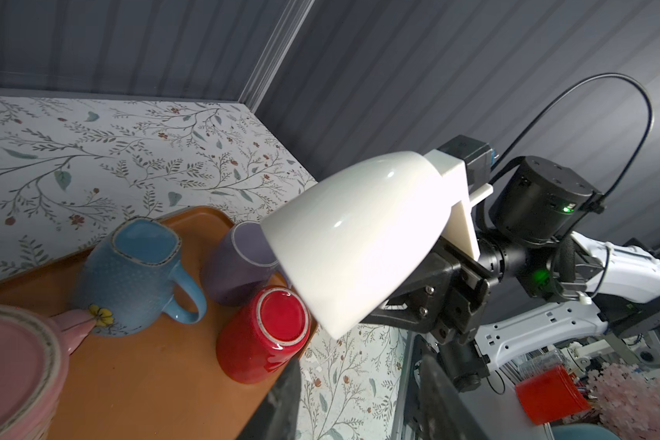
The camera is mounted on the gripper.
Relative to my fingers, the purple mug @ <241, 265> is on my left.
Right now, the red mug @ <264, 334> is 23.1 cm from the gripper tips.
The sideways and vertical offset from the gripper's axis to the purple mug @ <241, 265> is 14.6 cm left and 10.6 cm down.
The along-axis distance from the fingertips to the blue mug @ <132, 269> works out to 12.9 cm.
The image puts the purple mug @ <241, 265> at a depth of 33.1 cm.
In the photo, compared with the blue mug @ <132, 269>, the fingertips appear lower.
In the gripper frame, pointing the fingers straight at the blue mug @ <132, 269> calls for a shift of 19.8 cm left and 5.0 cm down.
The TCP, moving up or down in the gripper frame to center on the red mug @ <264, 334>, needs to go 14.6 cm down.
